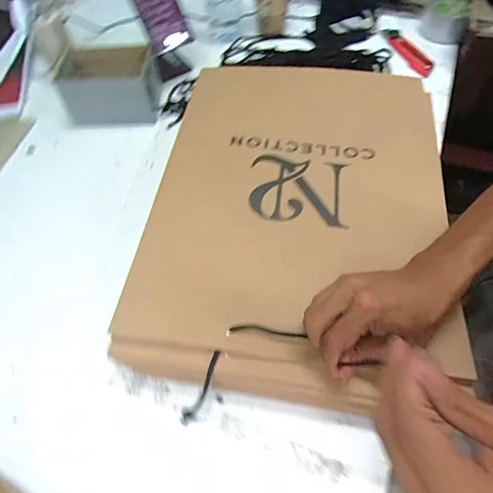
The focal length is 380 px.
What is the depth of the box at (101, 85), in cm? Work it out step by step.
Edges: (55, 85), (161, 85)
Actual size ≈ 17.5 cm
Size in the image = 161 − 55 = 106 px
Depth = focal length × actual size / size in the image = 380 × 17.5 / 106 = 62.7 cm
